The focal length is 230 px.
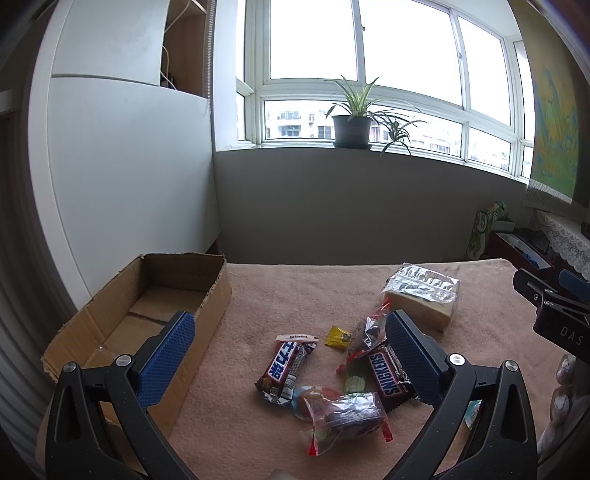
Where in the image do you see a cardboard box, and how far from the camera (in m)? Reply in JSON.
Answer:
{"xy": [155, 310], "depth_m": 0.284}

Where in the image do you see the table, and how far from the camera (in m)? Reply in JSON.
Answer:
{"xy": [295, 288], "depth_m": 0.345}

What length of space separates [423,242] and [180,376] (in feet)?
3.13

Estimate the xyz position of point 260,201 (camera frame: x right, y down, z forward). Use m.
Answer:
(-0.110, -0.159, 0.808)

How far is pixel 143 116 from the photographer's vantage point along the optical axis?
1.131 feet

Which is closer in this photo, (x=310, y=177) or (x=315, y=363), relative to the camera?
(x=315, y=363)

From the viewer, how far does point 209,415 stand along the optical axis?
0.522ft

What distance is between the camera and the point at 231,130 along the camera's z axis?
86.8 cm

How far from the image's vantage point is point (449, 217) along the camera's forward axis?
0.78 meters

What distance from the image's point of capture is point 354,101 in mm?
658

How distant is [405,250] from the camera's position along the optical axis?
0.86 m

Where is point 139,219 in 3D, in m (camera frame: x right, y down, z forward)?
(-0.310, -0.053, 0.390)

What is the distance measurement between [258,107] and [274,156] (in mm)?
821

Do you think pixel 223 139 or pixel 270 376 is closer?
pixel 270 376

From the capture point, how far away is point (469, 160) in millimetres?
1310

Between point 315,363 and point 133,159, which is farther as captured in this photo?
point 133,159

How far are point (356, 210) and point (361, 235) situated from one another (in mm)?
103

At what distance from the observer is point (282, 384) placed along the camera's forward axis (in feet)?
0.61

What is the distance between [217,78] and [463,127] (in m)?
1.74
